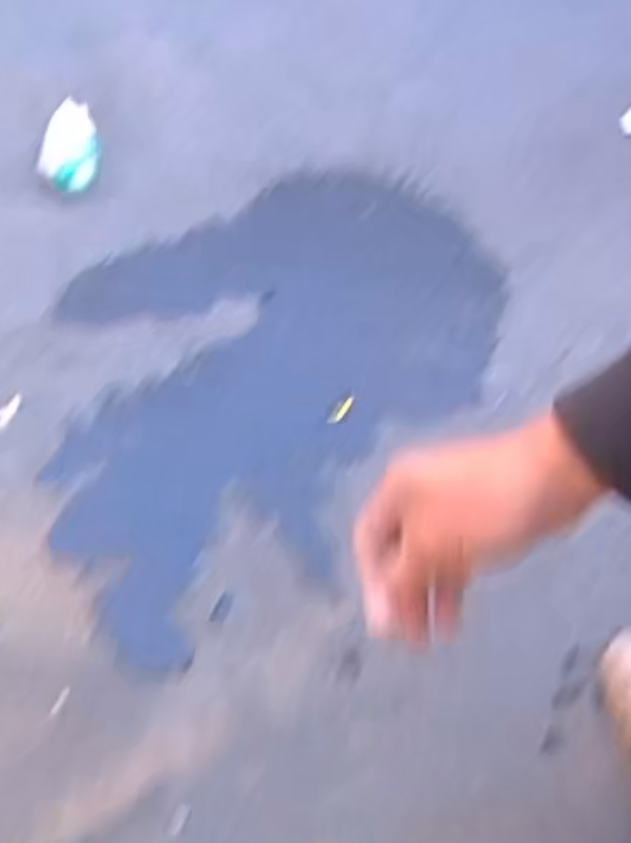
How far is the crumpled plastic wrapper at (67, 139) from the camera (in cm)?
152.2
